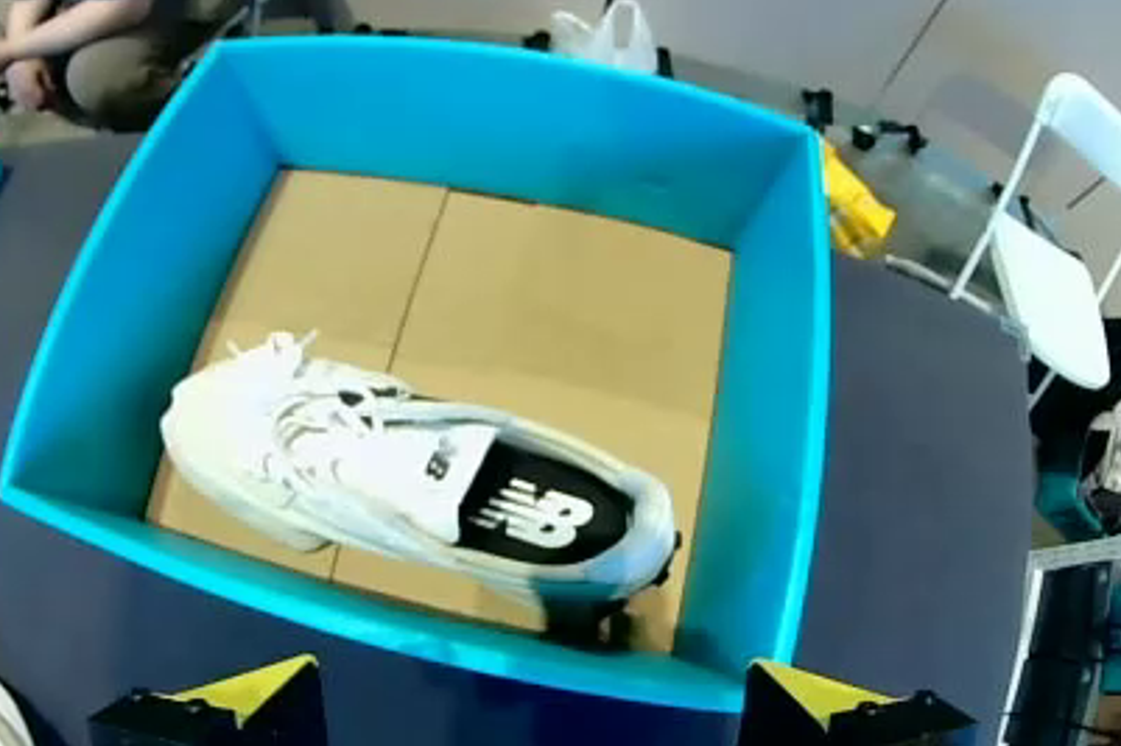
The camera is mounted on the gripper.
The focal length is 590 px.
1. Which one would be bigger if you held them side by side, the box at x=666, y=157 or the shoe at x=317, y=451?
The box
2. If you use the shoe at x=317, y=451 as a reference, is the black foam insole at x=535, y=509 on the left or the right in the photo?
Right
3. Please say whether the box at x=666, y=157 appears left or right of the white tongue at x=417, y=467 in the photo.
Right
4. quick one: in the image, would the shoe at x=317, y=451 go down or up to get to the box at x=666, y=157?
Up
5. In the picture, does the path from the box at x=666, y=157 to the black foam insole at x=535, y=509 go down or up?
Down
